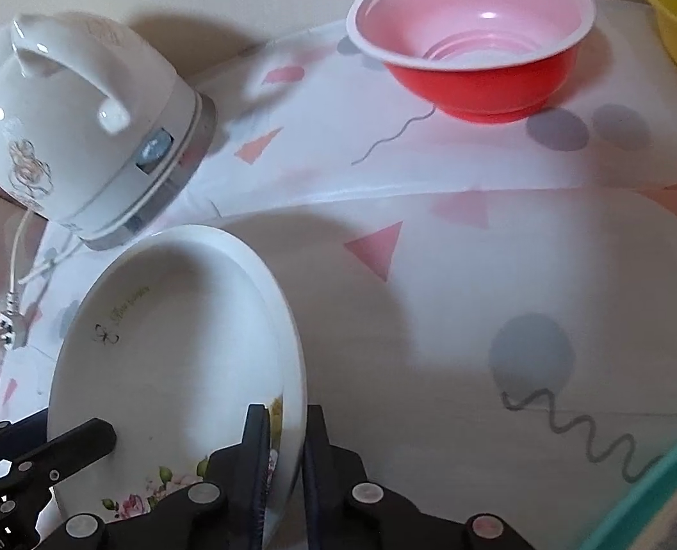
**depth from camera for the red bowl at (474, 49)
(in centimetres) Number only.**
19.0

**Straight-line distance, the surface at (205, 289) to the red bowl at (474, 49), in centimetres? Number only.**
19.5

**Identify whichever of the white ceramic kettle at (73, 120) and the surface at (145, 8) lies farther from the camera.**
surface at (145, 8)

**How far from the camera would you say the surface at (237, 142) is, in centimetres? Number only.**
23.2

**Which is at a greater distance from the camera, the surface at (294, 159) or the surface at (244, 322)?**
surface at (294, 159)

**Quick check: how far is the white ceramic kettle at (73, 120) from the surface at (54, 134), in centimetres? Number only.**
1.4

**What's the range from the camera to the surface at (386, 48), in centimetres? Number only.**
16.7

